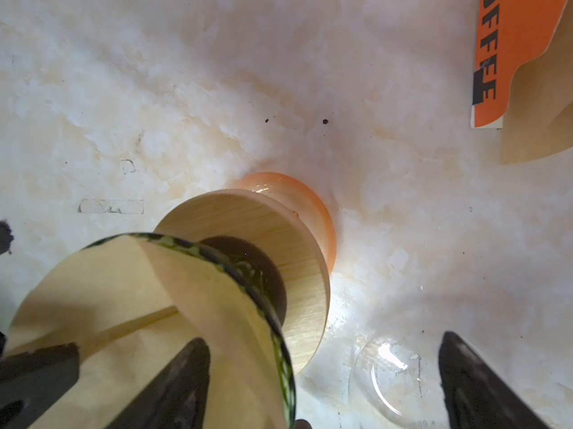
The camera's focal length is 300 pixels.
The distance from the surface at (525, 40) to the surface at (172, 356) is 20 centimeters.
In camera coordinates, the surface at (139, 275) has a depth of 11 centimeters.
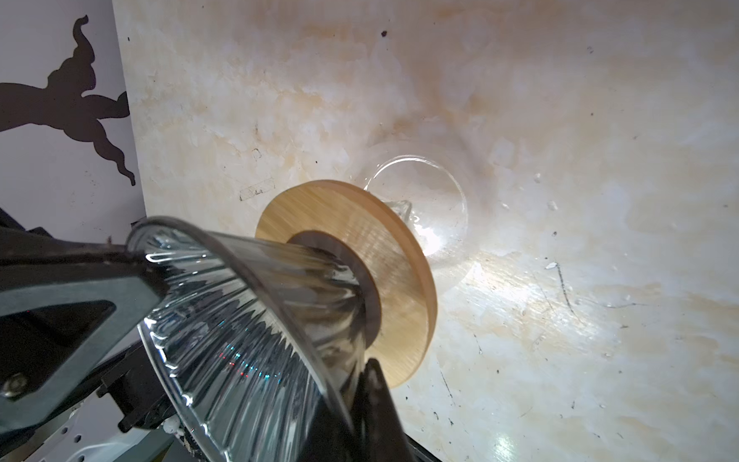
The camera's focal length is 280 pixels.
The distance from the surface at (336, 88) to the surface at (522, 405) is 29 centimeters.
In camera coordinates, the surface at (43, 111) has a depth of 38 centimeters.
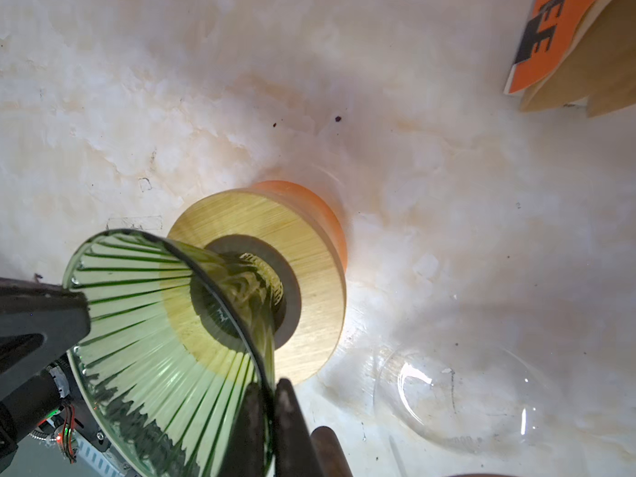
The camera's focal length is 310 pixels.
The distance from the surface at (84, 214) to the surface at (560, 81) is 37 centimeters.
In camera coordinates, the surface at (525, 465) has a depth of 26 centimeters.
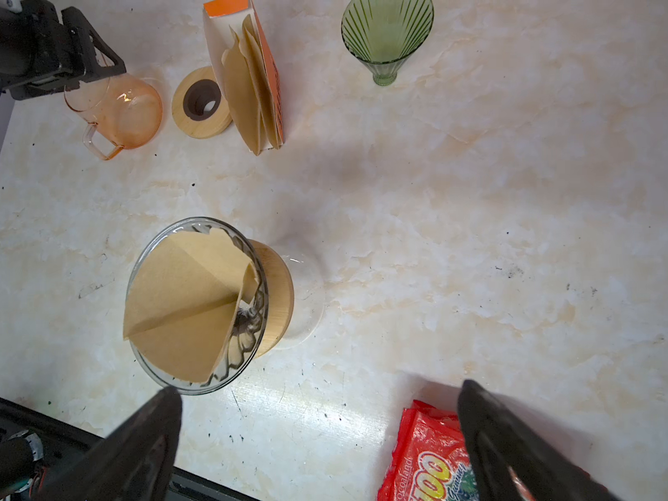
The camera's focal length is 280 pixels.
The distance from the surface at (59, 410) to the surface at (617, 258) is 73 centimeters.
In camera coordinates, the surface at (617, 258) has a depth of 31 centimeters.
